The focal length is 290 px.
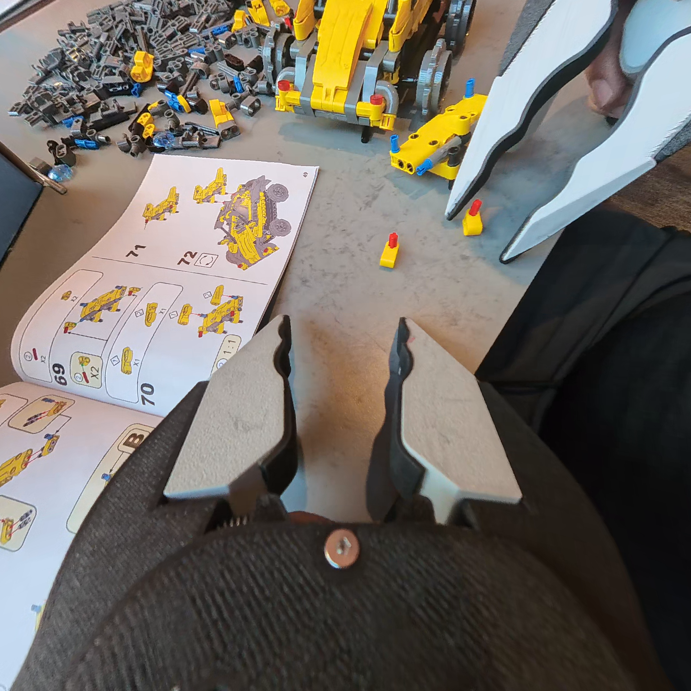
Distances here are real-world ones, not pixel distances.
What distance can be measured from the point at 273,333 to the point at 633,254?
1.045ft

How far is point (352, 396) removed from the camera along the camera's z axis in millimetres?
146

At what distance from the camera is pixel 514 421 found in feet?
0.257

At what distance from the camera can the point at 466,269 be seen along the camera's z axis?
166 mm

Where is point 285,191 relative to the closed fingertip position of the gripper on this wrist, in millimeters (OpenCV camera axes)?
(-40, -89, 43)

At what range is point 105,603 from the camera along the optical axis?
47mm

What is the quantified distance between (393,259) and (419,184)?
0.068 m

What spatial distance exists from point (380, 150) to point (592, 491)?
254mm

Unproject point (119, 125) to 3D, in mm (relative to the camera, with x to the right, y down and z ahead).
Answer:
(-186, -181, 239)

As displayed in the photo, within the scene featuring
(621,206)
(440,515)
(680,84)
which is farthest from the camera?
(621,206)

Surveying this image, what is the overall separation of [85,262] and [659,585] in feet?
1.120

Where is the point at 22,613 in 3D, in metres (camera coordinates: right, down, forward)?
(-0.127, 0.105, 0.114)

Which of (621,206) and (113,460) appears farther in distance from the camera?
(621,206)

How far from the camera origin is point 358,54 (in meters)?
0.182

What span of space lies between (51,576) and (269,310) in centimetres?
14.4

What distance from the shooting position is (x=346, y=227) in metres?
0.184

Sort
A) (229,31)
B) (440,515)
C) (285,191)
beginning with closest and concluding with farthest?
(440,515)
(285,191)
(229,31)

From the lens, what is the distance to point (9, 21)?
31.8cm

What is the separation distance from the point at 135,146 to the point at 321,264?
0.181m

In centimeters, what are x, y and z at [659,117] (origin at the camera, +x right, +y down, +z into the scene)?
(12.3, -8.9, 11.3)

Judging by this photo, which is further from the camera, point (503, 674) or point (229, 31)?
point (229, 31)

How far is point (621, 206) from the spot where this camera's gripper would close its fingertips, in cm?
130.6

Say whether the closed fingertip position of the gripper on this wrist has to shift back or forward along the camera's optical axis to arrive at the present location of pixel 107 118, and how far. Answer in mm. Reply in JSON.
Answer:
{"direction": "forward", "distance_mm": 84}

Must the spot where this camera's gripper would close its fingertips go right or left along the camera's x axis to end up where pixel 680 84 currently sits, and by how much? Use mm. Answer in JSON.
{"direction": "right", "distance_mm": 126}

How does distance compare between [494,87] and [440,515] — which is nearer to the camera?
[440,515]

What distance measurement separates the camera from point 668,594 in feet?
0.416

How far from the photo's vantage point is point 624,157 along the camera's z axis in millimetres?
121
